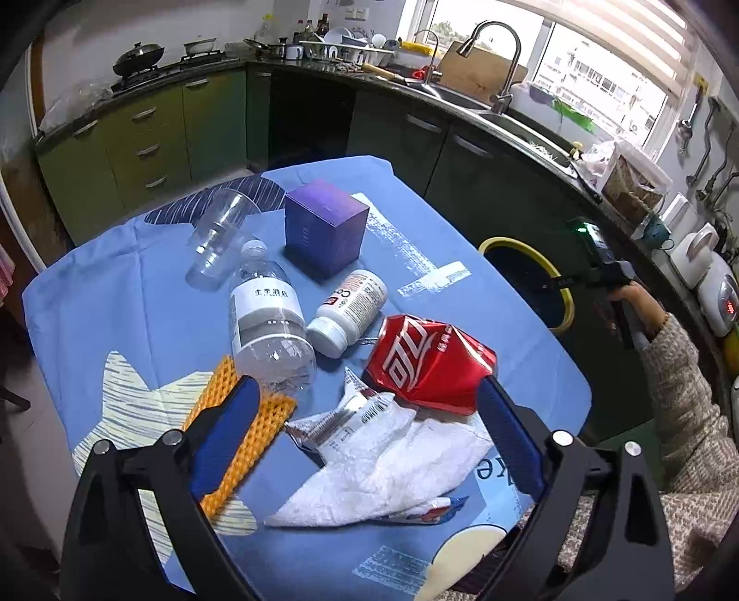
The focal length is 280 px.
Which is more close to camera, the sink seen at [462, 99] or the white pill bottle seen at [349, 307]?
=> the white pill bottle
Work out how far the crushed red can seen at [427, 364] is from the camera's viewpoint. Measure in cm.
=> 22.9cm
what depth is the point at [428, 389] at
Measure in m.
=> 0.225m
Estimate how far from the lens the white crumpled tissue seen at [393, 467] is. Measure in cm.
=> 18.9cm
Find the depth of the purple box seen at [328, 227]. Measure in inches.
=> 10.8in
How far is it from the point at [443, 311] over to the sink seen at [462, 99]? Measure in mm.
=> 1125mm
